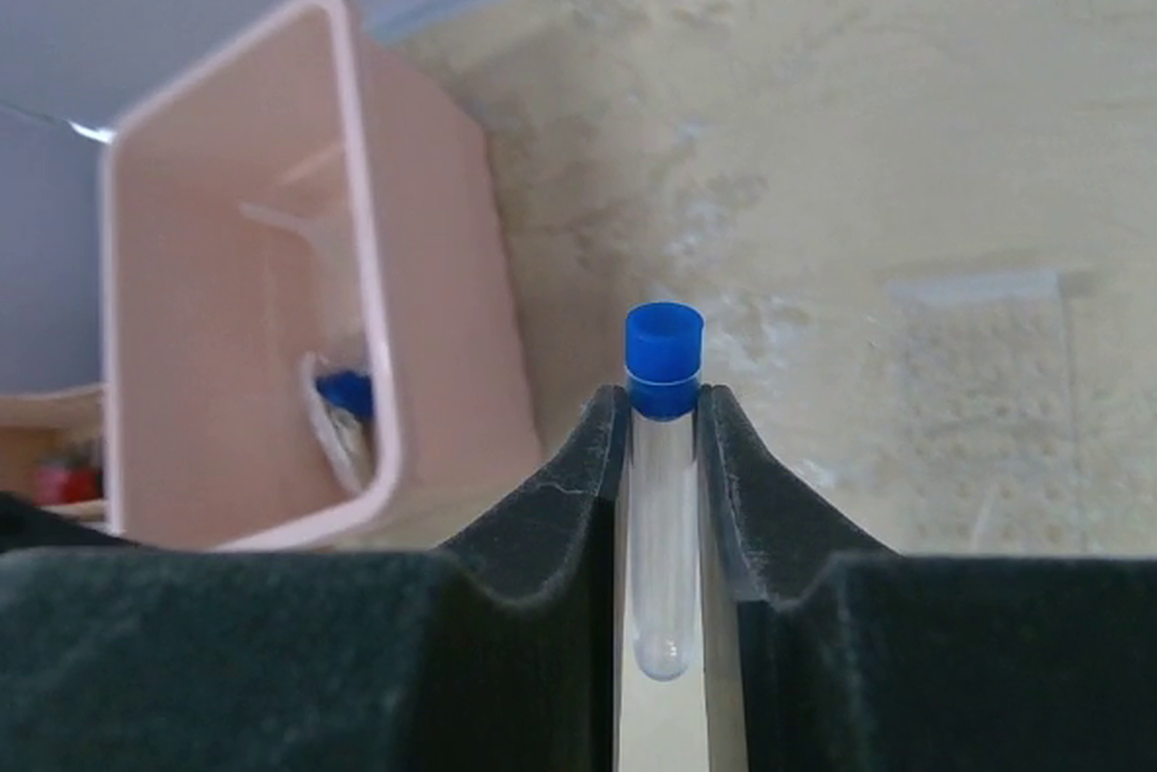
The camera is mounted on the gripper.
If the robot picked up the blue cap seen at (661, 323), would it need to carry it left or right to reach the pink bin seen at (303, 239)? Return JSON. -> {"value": "left"}
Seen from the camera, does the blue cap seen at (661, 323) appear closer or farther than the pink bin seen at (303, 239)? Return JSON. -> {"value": "closer"}
